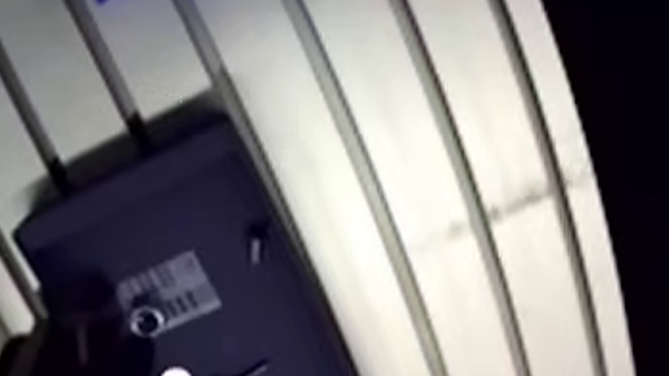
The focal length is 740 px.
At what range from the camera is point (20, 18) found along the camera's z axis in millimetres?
348

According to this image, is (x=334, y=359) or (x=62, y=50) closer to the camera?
(x=62, y=50)

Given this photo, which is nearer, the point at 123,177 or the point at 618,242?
the point at 123,177

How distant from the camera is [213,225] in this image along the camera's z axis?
0.382m

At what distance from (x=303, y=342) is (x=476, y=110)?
0.523 ft

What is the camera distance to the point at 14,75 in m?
0.360

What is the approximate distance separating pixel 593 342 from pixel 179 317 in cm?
25.6

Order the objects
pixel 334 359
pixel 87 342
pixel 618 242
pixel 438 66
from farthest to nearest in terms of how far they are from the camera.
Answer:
pixel 618 242, pixel 334 359, pixel 438 66, pixel 87 342

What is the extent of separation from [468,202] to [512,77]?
0.241 feet

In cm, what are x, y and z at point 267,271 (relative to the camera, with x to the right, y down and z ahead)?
(-3.6, 4.5, 39.2)

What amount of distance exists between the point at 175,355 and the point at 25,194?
12.3 centimetres

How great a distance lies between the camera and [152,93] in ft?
1.203

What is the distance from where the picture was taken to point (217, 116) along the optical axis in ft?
1.212

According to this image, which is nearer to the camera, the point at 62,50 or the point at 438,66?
the point at 62,50

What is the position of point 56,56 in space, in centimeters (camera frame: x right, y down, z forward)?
(-14.1, -7.0, 35.6)

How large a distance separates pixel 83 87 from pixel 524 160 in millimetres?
239

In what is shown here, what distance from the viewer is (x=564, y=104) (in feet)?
1.292

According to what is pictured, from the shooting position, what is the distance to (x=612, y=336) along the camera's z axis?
1.426ft

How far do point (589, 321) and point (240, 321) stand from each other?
0.216 metres

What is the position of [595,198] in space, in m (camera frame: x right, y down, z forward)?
(0.153, 0.003, 0.411)

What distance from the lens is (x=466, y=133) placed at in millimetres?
392

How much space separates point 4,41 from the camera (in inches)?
13.77

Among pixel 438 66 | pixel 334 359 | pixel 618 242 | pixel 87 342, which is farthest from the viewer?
pixel 618 242
